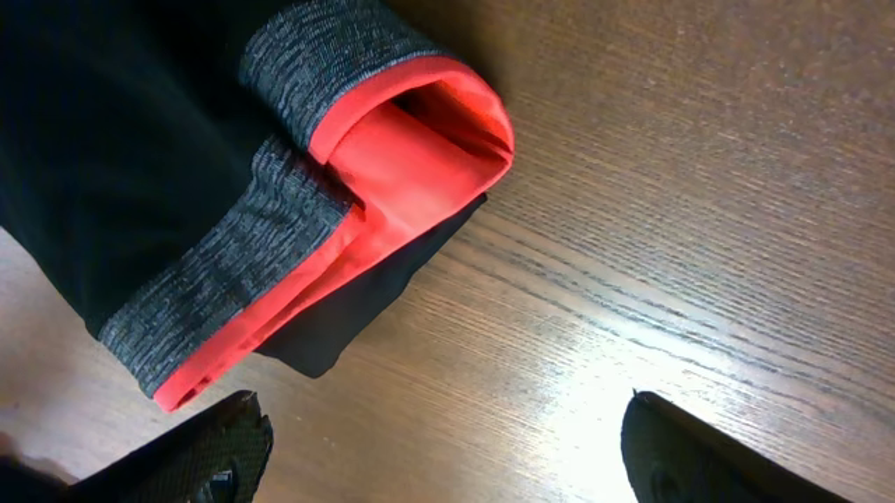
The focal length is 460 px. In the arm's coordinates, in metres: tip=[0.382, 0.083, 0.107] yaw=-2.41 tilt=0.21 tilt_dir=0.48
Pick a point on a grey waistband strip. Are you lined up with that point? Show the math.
Grey waistband strip: at (218, 273)
Going straight down, the gripper lands at: (497, 233)
Gap right in the image ≈ -0.086 m
Gap up in the image ≈ 0.005 m (measured in the arm's xy plane; from this camera angle, the point appears below the landing spot)
Image right, in the arm's axes = (cos(yaw), sin(yaw)) = (cos(-2.41), sin(-2.41)) = (-0.744, -0.668)
Image up, in the arm's axes = (-sin(yaw), cos(yaw)) = (0.668, -0.744)
Move = gap right × image right + gap up × image up = -0.086 × (-0.744, -0.668) + 0.005 × (0.668, -0.744) = (0.067, 0.054) m
New position = tip + move = (0.382, 0.083) + (0.067, 0.054) = (0.449, 0.137) m
Distance to move = √(0.067² + 0.054²) = 0.086 m
Lined up (within 0.02 m)? 0.086 ≥ 0.02, so no
